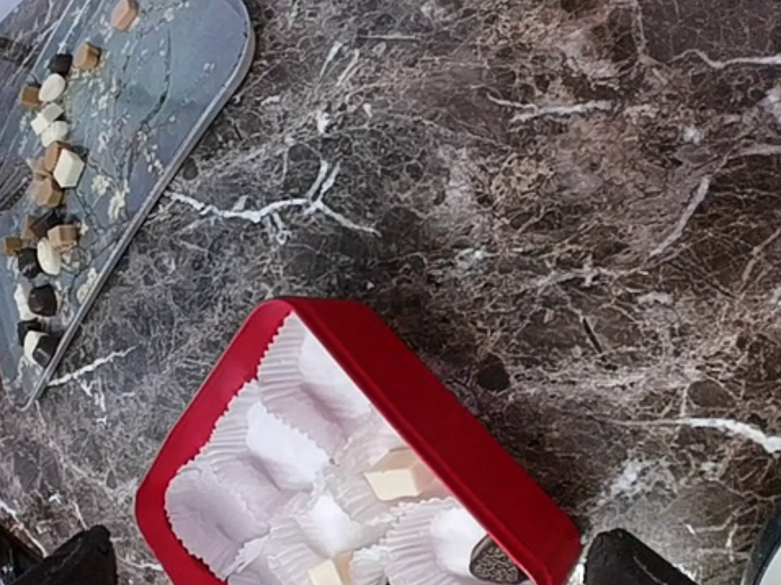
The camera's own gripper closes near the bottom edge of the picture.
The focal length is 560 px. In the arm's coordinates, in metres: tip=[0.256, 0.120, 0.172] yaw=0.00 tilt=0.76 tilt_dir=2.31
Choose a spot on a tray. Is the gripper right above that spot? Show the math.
Tray: pixel (141, 110)
Going straight down, the gripper lands at: (554, 432)
Gap right in the image ≈ -0.297 m
Gap up in the image ≈ 0.219 m
Image right, in the arm's axes = (cos(yaw), sin(yaw)) = (cos(0.00), sin(0.00)) = (1.000, 0.000)
Image up, in the arm's axes = (-sin(yaw), cos(yaw)) = (0.000, 1.000)
Move = gap right · image right + gap up · image up = -0.297 · (1.000, 0.000) + 0.219 · (0.000, 1.000) = (-0.297, 0.219) m
New position = tip + move = (0.256, 0.120) + (-0.297, 0.219) = (-0.041, 0.339) m
Length of the move = √((-0.297)² + 0.219²) = 0.369 m
Lined up (within 0.02 m)? 0.369 ≥ 0.02, so no
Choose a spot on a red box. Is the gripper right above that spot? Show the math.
Red box: pixel (522, 518)
Going straight down, the gripper lands at: (554, 432)
Gap right in the image ≈ -0.003 m
Gap up in the image ≈ -0.029 m
Image right, in the arm's axes = (cos(yaw), sin(yaw)) = (cos(0.00), sin(0.00)) = (1.000, 0.000)
Image up, in the arm's axes = (-sin(yaw), cos(yaw)) = (0.000, 1.000)
Move = gap right · image right + gap up · image up = -0.003 · (1.000, 0.000) + (-0.029) · (0.000, 1.000) = (-0.003, -0.029) m
New position = tip + move = (0.256, 0.120) + (-0.003, -0.029) = (0.253, 0.091) m
Length of the move = √((-0.003)² + (-0.029)²) = 0.029 m
Lined up (within 0.02 m)? 0.029 ≥ 0.02, so no
